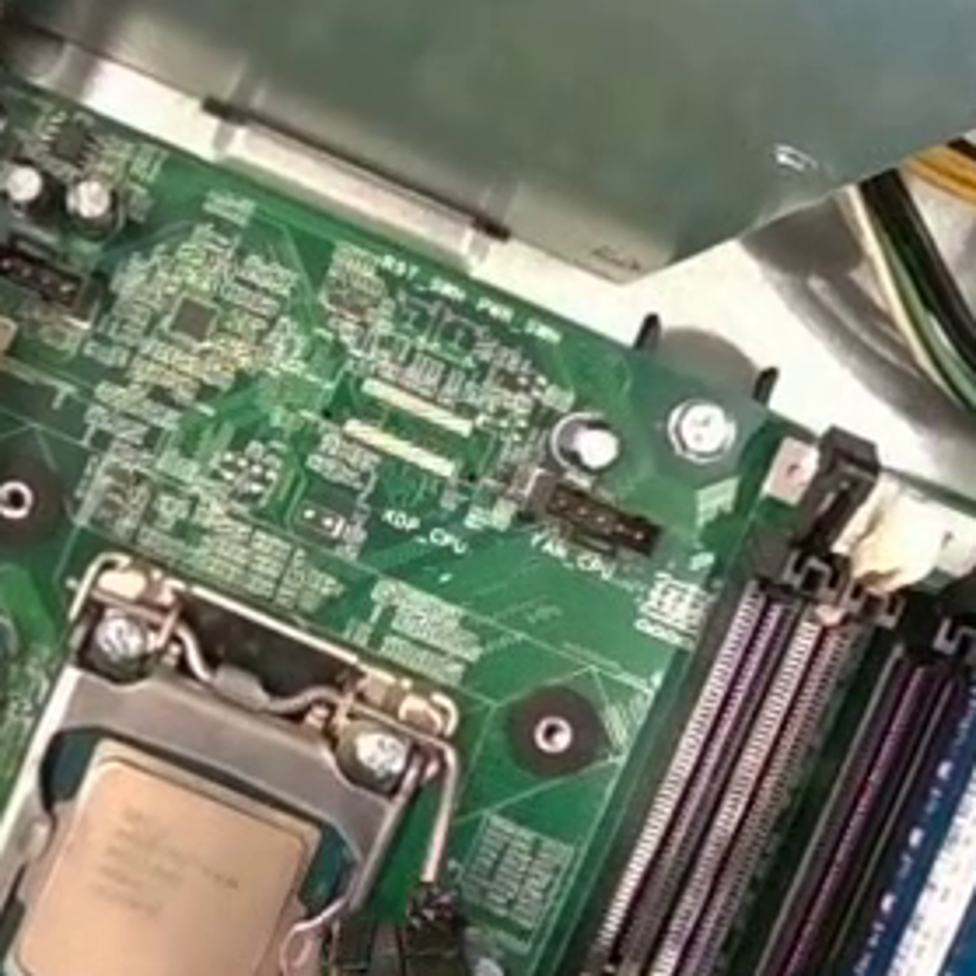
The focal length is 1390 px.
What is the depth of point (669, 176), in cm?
13.3
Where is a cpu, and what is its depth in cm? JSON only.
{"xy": [141, 879], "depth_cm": 17.2}
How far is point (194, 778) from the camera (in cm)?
17.3
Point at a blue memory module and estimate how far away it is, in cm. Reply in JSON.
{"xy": [970, 872], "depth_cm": 15.9}
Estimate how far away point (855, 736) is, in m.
0.17
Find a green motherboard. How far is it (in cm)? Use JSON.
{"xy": [257, 397], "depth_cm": 17.9}
